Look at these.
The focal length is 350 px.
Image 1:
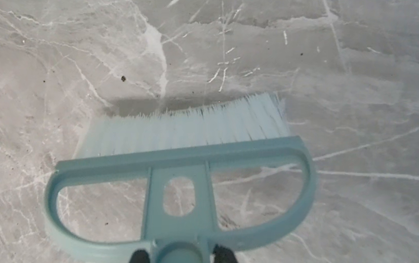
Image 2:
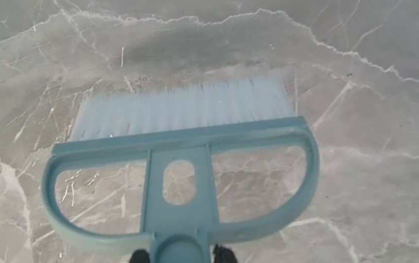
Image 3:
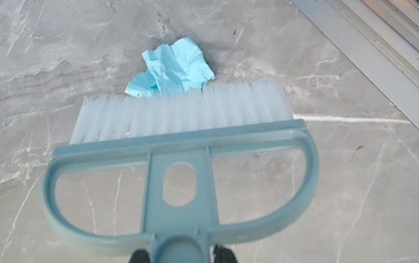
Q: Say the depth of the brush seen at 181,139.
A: ~12.8 cm.
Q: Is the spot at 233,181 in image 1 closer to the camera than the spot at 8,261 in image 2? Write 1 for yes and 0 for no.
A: 1
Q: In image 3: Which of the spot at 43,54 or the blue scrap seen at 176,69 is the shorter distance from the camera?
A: The blue scrap seen at 176,69.
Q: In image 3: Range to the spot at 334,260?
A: ~24.1 cm.
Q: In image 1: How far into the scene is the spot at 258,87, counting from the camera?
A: ~19.0 cm.
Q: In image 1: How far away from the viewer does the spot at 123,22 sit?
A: ~20.4 cm.
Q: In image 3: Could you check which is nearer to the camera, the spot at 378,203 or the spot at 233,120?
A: The spot at 233,120.
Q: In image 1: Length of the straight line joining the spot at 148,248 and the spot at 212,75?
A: ~11.3 cm.
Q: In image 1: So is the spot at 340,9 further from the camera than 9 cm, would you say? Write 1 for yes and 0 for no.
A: 1
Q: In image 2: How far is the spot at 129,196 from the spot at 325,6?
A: ~15.1 cm.
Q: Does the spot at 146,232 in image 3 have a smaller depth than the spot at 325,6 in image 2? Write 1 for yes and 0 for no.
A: 1
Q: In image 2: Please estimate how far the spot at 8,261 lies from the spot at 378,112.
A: ~23.2 cm.
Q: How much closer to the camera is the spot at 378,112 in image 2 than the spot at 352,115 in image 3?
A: 6.5 cm.
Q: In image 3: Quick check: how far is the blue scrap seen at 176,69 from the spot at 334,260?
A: ~16.2 cm.
